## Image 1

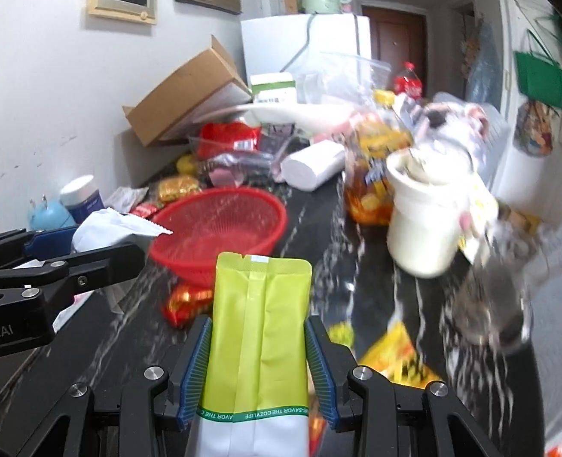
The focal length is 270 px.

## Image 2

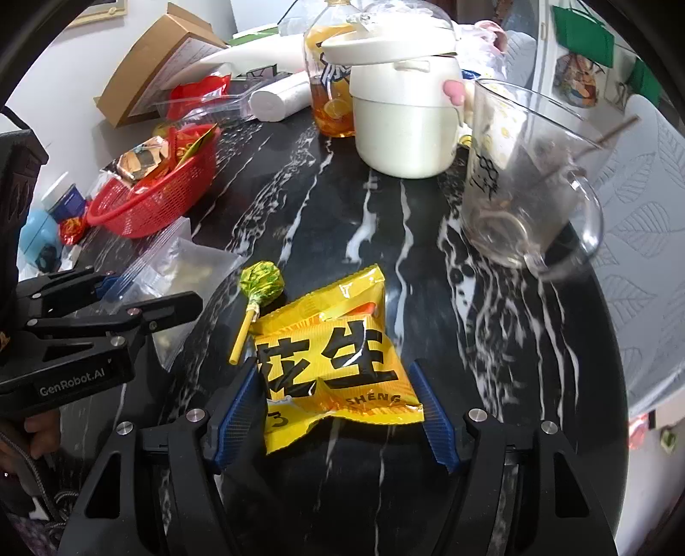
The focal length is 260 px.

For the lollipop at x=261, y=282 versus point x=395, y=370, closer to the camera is point x=395, y=370.
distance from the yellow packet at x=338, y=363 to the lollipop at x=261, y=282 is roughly 7 centimeters
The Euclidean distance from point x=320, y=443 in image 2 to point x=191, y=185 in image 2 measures 23 centimeters.
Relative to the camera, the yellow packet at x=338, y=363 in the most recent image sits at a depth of 10 centimeters.
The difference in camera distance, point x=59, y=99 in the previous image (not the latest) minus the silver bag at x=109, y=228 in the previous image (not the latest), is 21 centimeters.
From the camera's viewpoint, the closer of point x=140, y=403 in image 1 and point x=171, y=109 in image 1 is point x=140, y=403 in image 1.
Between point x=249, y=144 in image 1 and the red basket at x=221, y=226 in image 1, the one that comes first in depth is the red basket at x=221, y=226 in image 1.
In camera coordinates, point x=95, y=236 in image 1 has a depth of 12 centimeters.
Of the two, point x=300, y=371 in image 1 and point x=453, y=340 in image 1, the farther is point x=453, y=340 in image 1.
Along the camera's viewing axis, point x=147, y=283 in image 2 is 15 centimeters out.
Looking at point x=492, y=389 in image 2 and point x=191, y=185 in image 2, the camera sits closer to point x=492, y=389 in image 2.
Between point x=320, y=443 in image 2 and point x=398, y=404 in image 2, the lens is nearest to point x=398, y=404 in image 2.
